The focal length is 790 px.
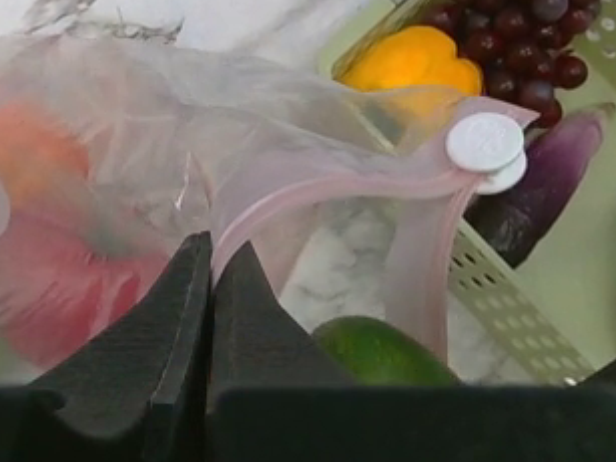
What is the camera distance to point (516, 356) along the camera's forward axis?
0.474m

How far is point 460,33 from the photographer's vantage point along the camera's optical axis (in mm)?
473

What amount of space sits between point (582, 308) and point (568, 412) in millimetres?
492

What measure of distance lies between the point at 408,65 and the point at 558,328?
15.6 cm

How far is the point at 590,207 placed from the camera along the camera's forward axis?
515 millimetres

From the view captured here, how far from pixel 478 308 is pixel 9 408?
17.23 inches

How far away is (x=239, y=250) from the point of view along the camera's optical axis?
0.136 meters

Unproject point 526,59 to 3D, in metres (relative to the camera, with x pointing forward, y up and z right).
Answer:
(0.456, 0.100, 0.126)

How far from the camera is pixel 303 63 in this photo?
0.483 metres

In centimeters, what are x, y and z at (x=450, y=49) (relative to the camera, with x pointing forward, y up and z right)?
(44.4, 10.3, 8.0)

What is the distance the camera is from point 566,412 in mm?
34

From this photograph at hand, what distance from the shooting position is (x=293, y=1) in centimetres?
49.0

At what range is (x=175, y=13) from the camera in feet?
1.529

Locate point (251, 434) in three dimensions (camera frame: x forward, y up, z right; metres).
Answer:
(0.033, -0.008, -0.002)

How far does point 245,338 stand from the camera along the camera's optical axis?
0.095 meters

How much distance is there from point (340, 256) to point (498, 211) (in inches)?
3.66
